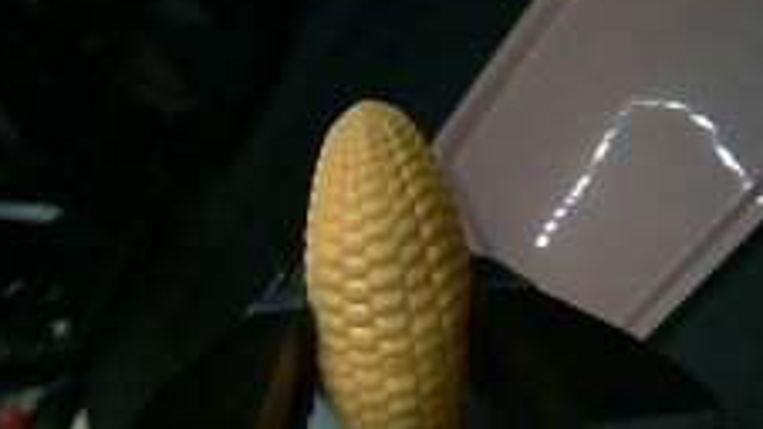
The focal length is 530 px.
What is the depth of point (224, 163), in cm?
52.4
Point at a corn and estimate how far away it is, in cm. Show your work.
Position in the image: (386, 261)
Opposite edges: (315, 317), (467, 317)
Span in pixels = 467 - 315 = 152 px
True span ≈ 3.3 cm
Distance = focal length × true span / span in pixels = 530 × 3.3 / 152 = 11.5 cm
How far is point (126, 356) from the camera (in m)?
0.565
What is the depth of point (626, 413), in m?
0.074
